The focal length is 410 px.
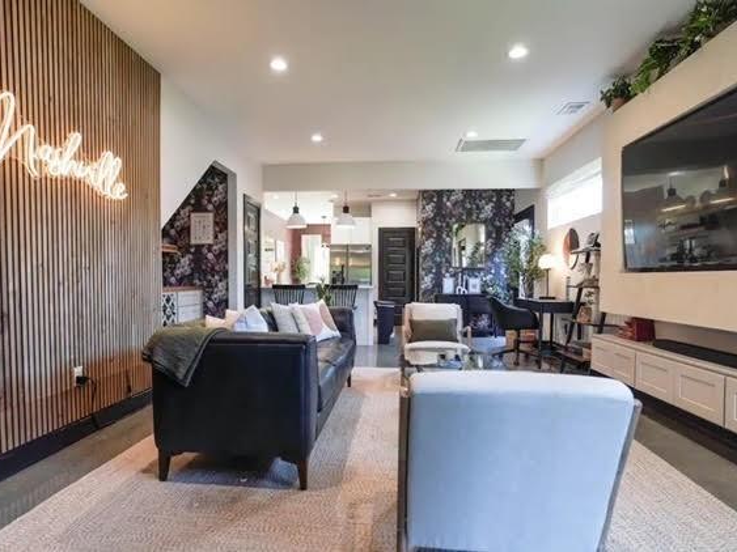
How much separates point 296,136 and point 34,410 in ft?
13.9

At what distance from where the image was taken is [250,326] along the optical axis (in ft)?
9.71

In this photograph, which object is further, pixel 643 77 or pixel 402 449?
pixel 643 77

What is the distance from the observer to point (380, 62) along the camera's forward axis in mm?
3669

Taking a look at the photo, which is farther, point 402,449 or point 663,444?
point 663,444

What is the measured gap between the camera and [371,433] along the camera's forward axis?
3.00 metres

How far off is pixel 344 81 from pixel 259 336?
2.92 metres

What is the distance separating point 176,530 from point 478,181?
20.4 ft

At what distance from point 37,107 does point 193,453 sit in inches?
94.0

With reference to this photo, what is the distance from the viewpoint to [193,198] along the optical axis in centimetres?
610

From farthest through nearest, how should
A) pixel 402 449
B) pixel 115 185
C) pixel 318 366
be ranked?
pixel 115 185 > pixel 318 366 > pixel 402 449

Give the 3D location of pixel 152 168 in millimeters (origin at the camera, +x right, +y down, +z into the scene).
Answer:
(-2020, -1013, 3919)

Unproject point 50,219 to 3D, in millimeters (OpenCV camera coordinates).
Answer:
(-2098, -376, 2787)

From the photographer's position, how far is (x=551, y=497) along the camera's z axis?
1.40m

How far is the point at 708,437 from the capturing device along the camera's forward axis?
2.86 m

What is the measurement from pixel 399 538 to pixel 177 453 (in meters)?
1.43

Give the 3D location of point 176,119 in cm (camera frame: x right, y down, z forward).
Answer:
(-201, -164, 437)

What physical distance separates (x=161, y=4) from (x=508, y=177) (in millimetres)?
5358

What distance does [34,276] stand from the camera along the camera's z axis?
2.65m

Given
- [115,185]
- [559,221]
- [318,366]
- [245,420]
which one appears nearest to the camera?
[245,420]

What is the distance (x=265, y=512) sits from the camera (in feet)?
6.62

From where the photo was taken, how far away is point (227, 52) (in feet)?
11.7
